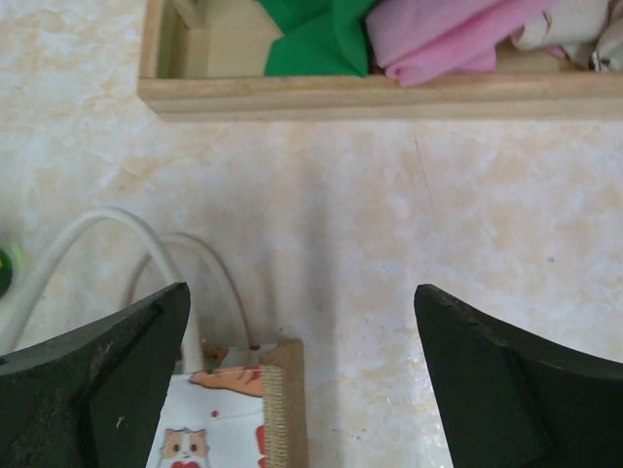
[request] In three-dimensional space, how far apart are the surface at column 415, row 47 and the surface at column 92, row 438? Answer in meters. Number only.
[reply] 0.254
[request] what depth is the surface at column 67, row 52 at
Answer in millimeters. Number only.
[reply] 385
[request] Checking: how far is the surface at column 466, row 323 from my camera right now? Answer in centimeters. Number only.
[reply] 10.1
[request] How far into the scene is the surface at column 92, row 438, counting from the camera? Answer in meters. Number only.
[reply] 0.082
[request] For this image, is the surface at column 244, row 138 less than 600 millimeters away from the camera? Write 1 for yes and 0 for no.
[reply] 1
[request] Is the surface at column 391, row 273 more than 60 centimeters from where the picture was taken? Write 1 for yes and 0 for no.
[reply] 0
